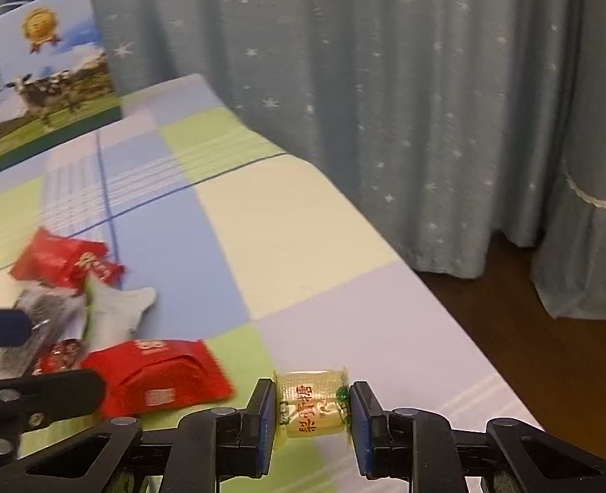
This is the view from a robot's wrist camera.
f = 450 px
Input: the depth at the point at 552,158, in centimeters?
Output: It's about 118.6 cm away.
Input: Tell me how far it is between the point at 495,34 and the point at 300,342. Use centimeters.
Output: Just about 93.5 cm.
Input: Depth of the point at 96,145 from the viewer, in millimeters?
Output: Approximately 511 mm.
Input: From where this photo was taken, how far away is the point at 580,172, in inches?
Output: 39.6 in or so.
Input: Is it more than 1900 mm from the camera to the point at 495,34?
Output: no
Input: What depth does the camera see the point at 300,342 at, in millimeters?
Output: About 238 mm from the camera.
